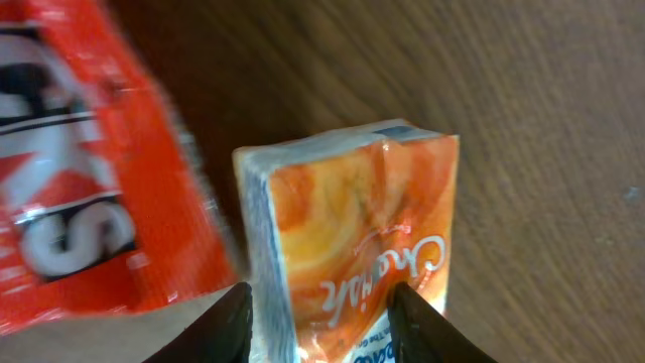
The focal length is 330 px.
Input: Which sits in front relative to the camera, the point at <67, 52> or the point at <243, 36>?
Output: It's the point at <67, 52>.
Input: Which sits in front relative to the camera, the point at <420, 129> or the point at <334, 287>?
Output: It's the point at <334, 287>.
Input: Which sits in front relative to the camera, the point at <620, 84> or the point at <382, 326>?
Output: It's the point at <382, 326>.
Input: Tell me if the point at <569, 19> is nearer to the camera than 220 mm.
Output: Yes
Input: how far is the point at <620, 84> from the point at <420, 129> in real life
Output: Estimated: 80 mm.
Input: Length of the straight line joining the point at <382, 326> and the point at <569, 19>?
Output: Just about 111 mm.
